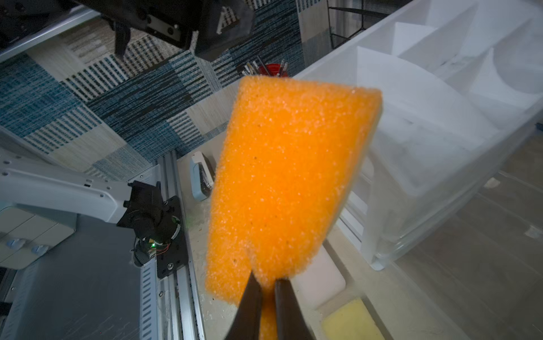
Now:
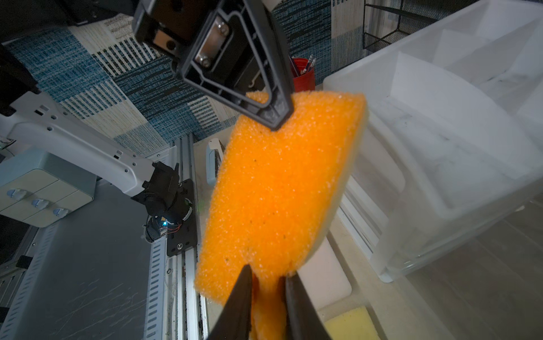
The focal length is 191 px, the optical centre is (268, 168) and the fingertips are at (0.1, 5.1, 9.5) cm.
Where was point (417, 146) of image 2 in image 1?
[385, 132]
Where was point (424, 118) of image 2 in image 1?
[389, 105]
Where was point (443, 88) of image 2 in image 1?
[399, 74]
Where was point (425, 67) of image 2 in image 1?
[382, 58]
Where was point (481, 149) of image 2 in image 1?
[440, 127]
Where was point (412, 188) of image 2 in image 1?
[381, 173]
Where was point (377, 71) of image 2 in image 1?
[341, 66]
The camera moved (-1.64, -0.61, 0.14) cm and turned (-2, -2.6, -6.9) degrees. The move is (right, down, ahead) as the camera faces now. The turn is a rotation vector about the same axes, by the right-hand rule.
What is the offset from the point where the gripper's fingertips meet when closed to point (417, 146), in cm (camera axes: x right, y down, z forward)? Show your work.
Match in image 1: (385, 132)
Lens distortion: small
With the camera's turn undone = (385, 132) rotated by (2, 2.6, 6.9) degrees = (402, 139)
Disparity in x = 402 - 417 = -15 px
Pixels from centre = 402 - 268 = 134 px
Depth = (focal length * move right - pixels from centre * move ahead) / disparity = (191 * (-1.64) - 134 * 0.14) / (-15) = (-313.24 - 18.76) / (-15) = -332 / (-15) = 22.1 cm
Right of the camera: about 17.3 cm
Down from the camera: about -2.4 cm
Offset = (right, down, depth) - fingertips = (17.3, -2.4, 22.1) - (0.1, 5.1, 9.5) = (17.2, -7.5, 12.6) cm
Between the fingers? no
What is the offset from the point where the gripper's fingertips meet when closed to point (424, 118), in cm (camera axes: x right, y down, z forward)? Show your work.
Match in image 1: (389, 105)
Lens distortion: small
With the camera's turn undone = (389, 105) rotated by (2, 2.6, 6.9) degrees = (410, 112)
Disparity in x = 410 - 424 = -14 px
Pixels from centre = 410 - 268 = 142 px
Depth = (focal length * move right - pixels from centre * move ahead) / disparity = (191 * (-1.64) - 142 * 0.14) / (-14) = (-313.24 - 19.88) / (-14) = -333.12 / (-14) = 23.8 cm
Right of the camera: about 19.6 cm
Down from the camera: about -5.8 cm
Offset = (right, down, depth) - fingertips = (19.6, -5.8, 23.8) - (0.1, 5.1, 9.5) = (19.5, -10.9, 14.3) cm
Between the fingers? no
